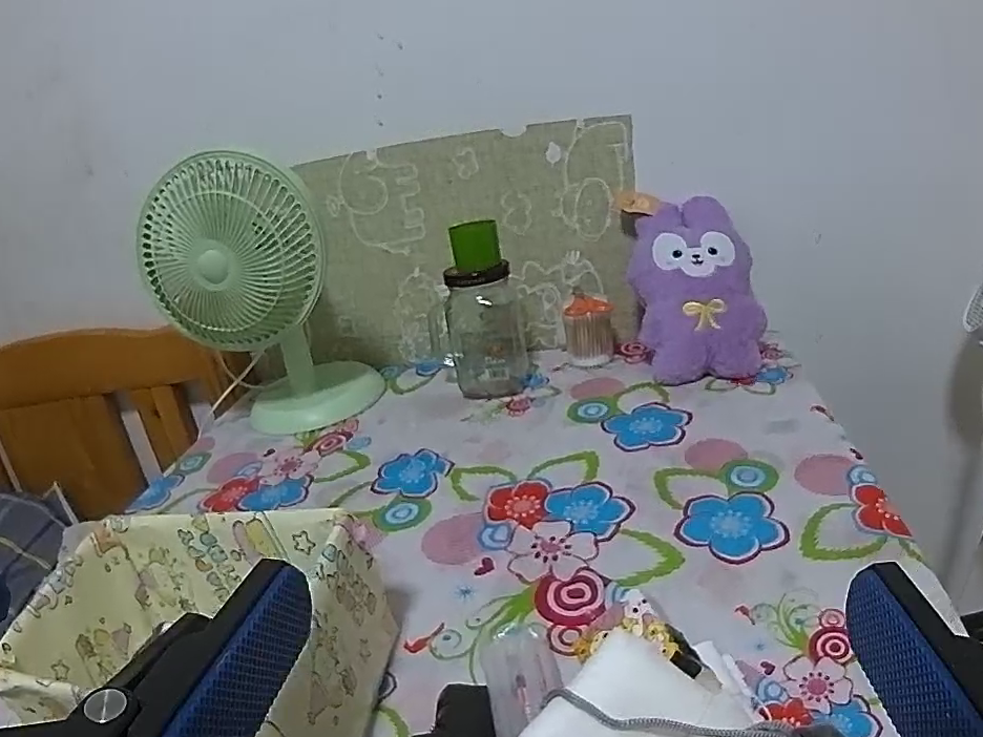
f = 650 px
Pushing the purple plush bunny from its right side in the image, would it travel toward the middle or the edge of the photo?
Answer:
The middle.
If an object sitting exactly at the photo's centre swapped places with the flowered cloth near x=718, y=499, which way would that object move, left or right?
Answer:
Right.
